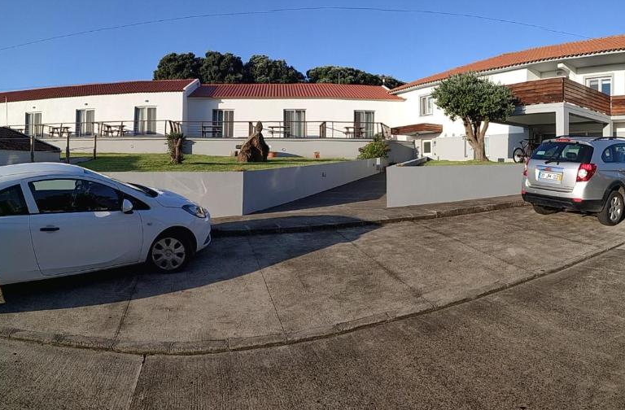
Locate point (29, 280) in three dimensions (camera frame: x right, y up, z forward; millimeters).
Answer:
(-3264, -860, 5281)

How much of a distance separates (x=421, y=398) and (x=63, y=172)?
510cm

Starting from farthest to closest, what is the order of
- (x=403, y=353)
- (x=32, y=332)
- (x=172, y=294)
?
(x=172, y=294) → (x=32, y=332) → (x=403, y=353)

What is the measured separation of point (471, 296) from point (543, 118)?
1699 cm

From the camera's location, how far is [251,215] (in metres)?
11.4

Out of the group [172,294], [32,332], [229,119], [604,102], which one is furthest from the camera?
[229,119]

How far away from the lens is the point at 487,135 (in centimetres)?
2280

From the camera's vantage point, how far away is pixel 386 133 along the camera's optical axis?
2957cm

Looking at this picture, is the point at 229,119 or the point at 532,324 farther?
the point at 229,119

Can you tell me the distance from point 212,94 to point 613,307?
100 feet

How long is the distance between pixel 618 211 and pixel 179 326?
871 centimetres

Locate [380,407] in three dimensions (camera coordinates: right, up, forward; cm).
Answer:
(48, -140, 300)

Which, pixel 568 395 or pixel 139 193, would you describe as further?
pixel 139 193

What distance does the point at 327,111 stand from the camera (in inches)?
1216

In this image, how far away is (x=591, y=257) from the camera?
637cm

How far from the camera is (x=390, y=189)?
1181cm

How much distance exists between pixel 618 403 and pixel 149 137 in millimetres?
28660

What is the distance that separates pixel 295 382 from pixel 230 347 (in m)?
0.92

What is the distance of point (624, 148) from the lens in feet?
29.3

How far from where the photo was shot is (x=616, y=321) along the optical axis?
4.10m

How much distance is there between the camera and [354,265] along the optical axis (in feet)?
21.3

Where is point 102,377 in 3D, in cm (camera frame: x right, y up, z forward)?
(-167, -138, 366)
